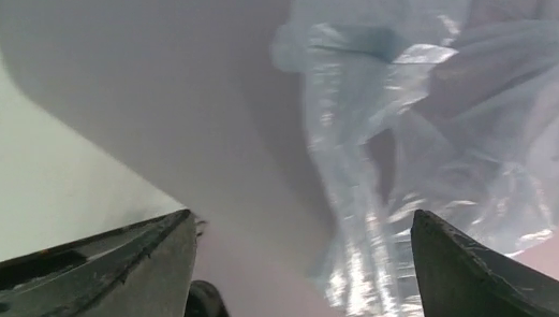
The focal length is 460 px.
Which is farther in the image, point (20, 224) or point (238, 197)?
point (20, 224)

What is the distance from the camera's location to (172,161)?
0.25 meters

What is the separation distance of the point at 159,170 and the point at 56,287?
17.2 centimetres

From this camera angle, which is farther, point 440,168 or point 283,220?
point 283,220

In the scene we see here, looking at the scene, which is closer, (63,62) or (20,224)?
(63,62)

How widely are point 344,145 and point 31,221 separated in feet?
1.08

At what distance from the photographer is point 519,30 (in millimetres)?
187

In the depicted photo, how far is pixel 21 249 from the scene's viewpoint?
0.40 meters

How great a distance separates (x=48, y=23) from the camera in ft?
0.84

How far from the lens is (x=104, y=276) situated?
9.2 cm

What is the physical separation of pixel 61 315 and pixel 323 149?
109 mm

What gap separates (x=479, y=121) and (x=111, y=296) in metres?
0.16

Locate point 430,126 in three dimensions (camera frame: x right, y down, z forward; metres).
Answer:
(0.063, -0.013, 0.189)

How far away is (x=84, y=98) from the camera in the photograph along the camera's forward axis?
0.868 ft

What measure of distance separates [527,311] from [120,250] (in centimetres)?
8.4

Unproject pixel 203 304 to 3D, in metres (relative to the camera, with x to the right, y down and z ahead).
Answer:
(-0.087, 0.168, 0.533)

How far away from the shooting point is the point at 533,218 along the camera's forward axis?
0.19m

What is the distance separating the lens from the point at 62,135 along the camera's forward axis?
37.4 cm

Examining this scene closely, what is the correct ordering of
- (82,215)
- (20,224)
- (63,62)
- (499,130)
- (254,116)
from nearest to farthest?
(499,130) → (254,116) → (63,62) → (20,224) → (82,215)

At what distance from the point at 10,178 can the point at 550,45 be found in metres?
0.35

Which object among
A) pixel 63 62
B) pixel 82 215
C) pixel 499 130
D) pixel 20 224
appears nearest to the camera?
pixel 499 130

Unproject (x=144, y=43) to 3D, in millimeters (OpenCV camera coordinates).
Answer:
(-66, -56, 231)

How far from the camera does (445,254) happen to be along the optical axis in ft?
0.36
